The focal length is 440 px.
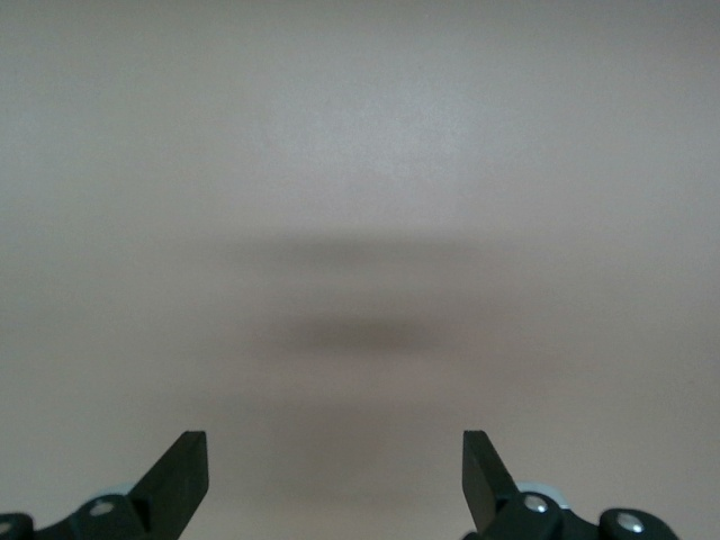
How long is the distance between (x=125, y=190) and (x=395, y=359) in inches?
12.17

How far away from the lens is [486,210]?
1.347 feet

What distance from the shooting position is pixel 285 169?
397 mm

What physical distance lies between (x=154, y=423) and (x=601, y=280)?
486 millimetres

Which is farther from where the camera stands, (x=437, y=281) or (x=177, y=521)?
(x=437, y=281)

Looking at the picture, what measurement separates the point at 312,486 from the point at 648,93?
51.0 centimetres

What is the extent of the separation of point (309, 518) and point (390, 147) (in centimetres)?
41.1

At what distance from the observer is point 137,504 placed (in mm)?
112

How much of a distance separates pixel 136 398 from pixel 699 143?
60.4cm

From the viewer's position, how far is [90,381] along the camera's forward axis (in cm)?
46.1

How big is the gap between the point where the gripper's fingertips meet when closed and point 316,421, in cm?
31.6

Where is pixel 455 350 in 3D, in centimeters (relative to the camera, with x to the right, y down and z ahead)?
(9.3, 7.7, 44.3)

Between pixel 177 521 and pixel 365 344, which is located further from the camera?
pixel 365 344

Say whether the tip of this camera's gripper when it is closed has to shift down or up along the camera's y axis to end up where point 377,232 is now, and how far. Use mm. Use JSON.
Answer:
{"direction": "up", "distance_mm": 103}

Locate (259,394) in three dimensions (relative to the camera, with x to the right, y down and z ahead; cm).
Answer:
(-11.0, 12.6, 45.8)

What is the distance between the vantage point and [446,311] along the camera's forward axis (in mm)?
435

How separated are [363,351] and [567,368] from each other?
209 millimetres

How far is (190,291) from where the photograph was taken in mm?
434

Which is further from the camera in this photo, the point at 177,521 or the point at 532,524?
the point at 177,521

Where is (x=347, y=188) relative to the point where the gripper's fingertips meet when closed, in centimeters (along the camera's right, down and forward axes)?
(-0.5, -14.2, 23.9)

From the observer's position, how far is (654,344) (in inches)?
17.05

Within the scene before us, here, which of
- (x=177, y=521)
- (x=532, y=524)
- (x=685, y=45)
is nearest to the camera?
(x=532, y=524)

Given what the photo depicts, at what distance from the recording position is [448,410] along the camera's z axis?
1.498 ft

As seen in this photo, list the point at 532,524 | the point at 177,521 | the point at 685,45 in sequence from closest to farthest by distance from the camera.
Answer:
the point at 532,524 < the point at 177,521 < the point at 685,45

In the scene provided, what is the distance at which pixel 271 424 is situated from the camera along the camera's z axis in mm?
466

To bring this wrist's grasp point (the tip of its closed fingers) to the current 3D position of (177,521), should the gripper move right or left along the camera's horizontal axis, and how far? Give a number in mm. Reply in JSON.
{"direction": "left", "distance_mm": 45}

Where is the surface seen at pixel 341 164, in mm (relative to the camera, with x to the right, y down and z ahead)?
(-20, -100, 398)
